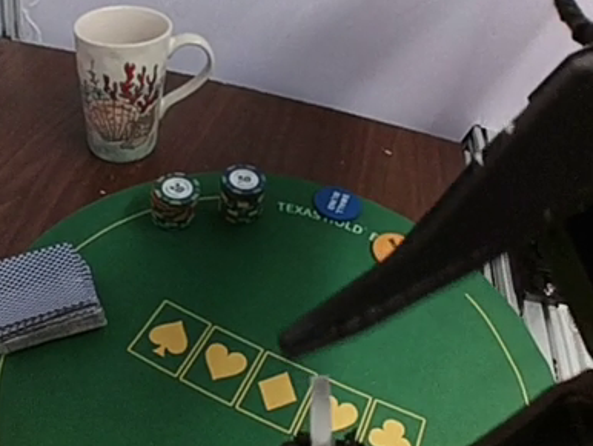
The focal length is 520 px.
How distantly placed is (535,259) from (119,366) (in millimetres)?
417

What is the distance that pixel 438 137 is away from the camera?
66.6 centimetres

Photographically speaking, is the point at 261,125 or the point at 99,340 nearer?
the point at 99,340

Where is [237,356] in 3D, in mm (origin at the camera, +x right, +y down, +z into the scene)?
(-45, 100, 380)

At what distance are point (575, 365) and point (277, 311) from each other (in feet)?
0.932

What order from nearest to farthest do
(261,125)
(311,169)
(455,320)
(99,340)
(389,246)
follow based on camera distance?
(99,340)
(455,320)
(389,246)
(311,169)
(261,125)

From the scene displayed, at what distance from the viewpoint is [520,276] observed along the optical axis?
0.492 meters

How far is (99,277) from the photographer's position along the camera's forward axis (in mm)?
403

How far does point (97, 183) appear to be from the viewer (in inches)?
18.96

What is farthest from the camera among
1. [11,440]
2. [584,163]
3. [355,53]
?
[355,53]

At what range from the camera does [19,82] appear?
0.576 metres

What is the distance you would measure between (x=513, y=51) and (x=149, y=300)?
54.6cm

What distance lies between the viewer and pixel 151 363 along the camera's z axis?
36.0 cm

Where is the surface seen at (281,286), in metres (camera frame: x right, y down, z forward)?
(-0.012, 0.054, 0.436)

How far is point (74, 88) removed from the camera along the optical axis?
1.921 feet

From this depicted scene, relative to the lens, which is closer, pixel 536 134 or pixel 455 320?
pixel 536 134

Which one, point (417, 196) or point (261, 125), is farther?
point (261, 125)

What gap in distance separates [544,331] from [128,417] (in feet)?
1.238

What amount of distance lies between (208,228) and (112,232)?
0.087 m

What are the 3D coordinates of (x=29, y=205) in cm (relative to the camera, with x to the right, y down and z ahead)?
(-25.1, -1.4, 44.3)

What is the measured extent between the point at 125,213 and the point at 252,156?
161mm

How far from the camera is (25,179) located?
464mm

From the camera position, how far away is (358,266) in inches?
18.45
